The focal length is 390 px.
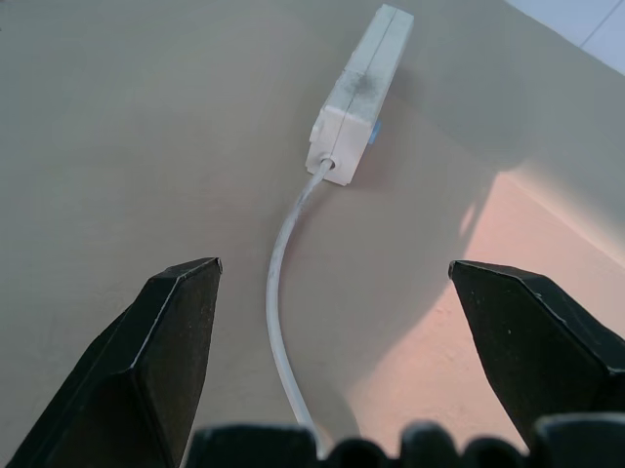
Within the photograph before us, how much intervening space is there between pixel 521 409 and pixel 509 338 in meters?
0.013

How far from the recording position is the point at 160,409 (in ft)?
0.207

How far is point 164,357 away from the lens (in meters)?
0.066

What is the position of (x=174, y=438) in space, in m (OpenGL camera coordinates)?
(-0.024, -0.036, -0.068)

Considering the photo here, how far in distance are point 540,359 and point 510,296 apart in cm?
1.3

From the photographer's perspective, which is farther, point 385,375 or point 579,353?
point 385,375

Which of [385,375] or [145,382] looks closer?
[145,382]

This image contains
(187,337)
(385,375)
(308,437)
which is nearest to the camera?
(308,437)

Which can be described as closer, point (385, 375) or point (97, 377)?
point (97, 377)

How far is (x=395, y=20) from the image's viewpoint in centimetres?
27.7

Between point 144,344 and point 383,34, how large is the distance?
0.875 ft

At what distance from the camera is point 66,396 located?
0.181ft

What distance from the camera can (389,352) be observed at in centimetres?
20.5

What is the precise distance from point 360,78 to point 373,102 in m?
0.022

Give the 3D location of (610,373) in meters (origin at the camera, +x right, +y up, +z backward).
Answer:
(0.045, -0.021, -0.056)

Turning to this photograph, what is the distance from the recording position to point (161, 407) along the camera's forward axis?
6.4 centimetres

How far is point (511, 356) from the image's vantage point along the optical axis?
76 mm

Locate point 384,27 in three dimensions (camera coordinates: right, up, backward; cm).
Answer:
(5.4, 14.5, -26.9)

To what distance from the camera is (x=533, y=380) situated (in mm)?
70

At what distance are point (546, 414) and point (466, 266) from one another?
0.122ft

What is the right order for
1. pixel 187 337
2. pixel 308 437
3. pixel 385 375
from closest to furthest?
pixel 308 437, pixel 187 337, pixel 385 375

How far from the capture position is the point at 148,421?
0.062 meters

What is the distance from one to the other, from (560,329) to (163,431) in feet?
0.226
